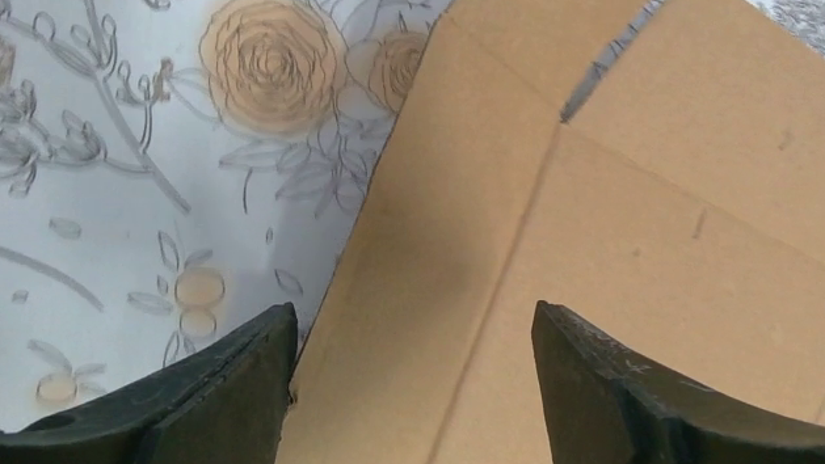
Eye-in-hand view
(1) Gripper aimed at the paper box at (707,214), within 2 in?
1) No
2) Yes
Solution: 1
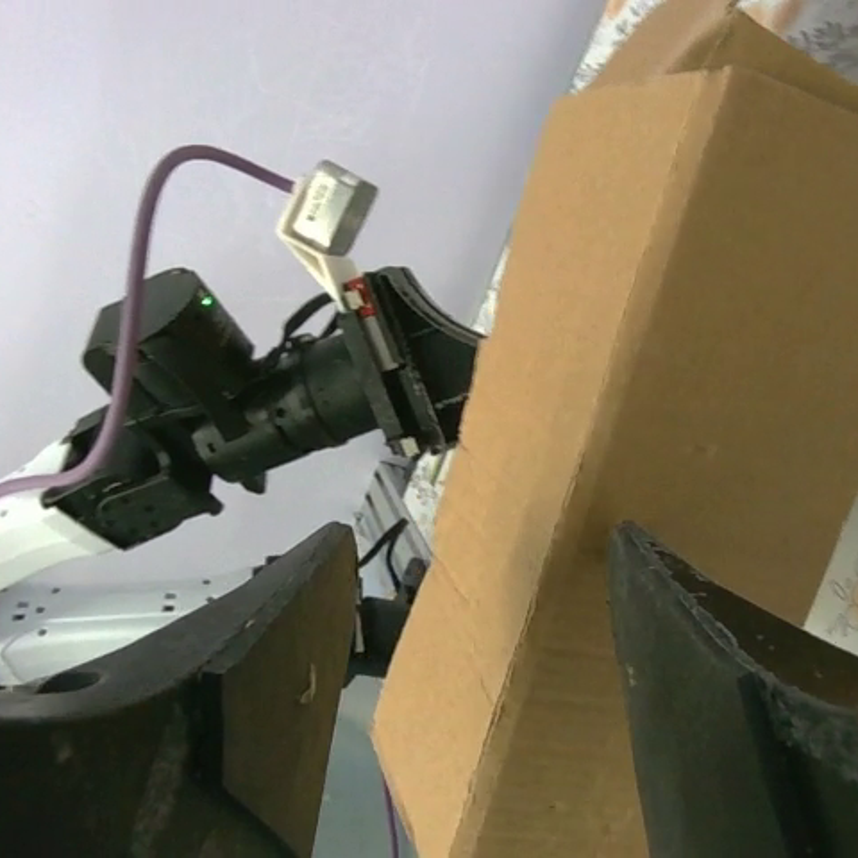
(2) Gripper aimed at the box at (737,224), within 1 in?
1) No
2) Yes
Solution: 1
